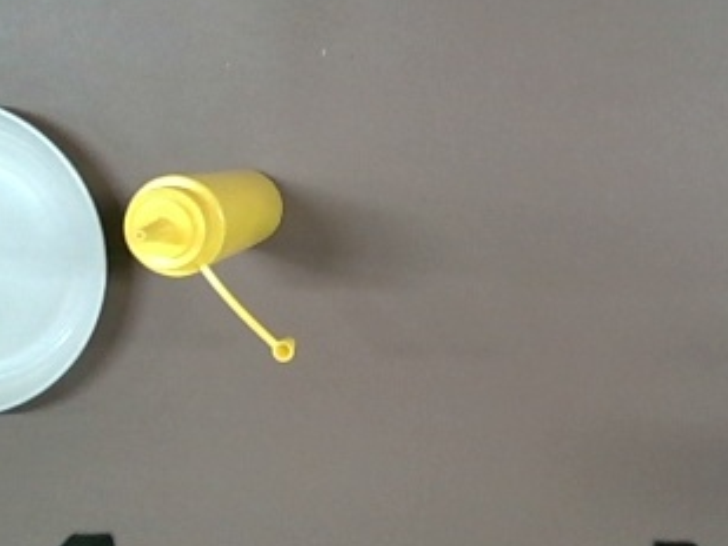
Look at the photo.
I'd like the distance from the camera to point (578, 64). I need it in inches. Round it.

21 in

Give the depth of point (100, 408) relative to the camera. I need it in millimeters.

606 mm

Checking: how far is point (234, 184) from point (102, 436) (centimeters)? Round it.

22 cm

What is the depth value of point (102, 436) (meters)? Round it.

0.61 m

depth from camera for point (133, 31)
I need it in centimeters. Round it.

56 cm

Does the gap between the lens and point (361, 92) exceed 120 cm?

no

